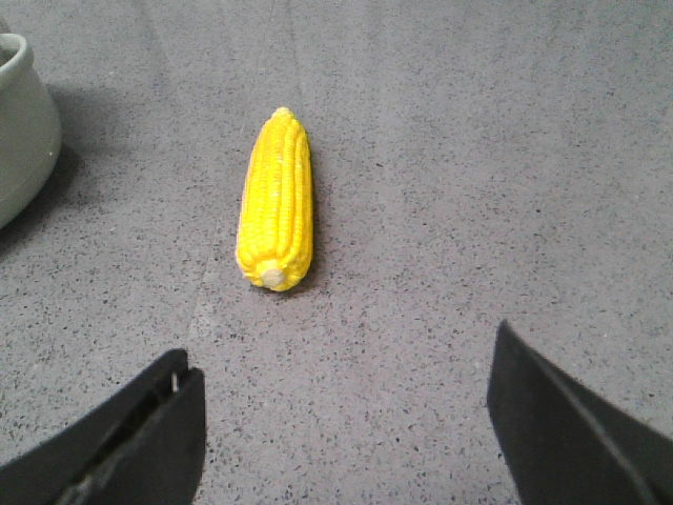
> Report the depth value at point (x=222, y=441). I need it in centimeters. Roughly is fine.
28 centimeters.
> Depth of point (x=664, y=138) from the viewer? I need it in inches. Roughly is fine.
17 inches.
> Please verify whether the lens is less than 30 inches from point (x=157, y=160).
Yes.
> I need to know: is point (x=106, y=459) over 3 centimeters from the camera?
Yes.
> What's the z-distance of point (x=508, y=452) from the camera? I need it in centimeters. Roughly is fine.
11 centimeters.
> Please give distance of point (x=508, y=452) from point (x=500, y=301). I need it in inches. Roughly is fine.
9 inches.
